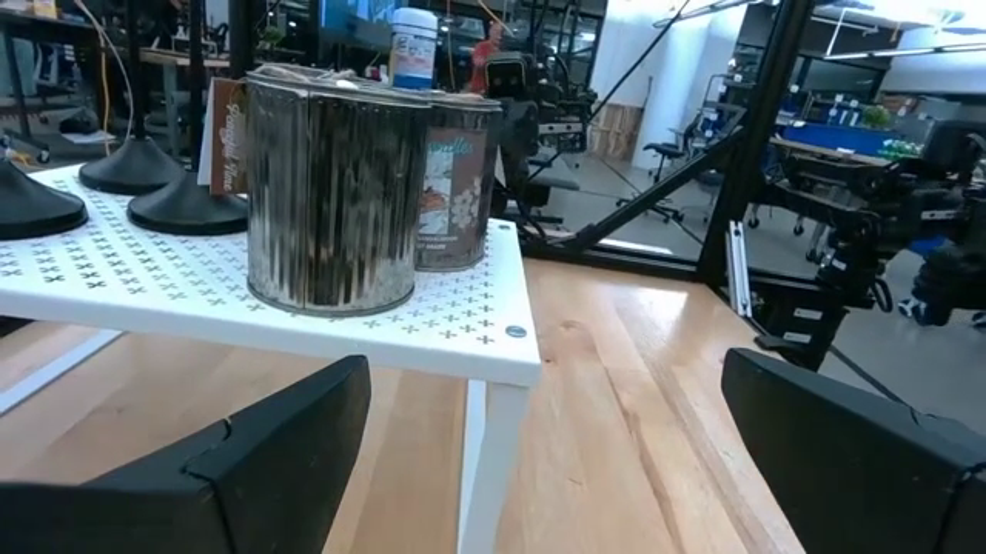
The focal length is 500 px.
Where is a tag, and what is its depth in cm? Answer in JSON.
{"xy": [224, 139], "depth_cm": 21.6}
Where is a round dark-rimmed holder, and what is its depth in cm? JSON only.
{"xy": [179, 210], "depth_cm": 27.1}
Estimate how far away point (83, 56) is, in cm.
402.3
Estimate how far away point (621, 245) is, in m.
0.832
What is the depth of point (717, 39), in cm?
432.7
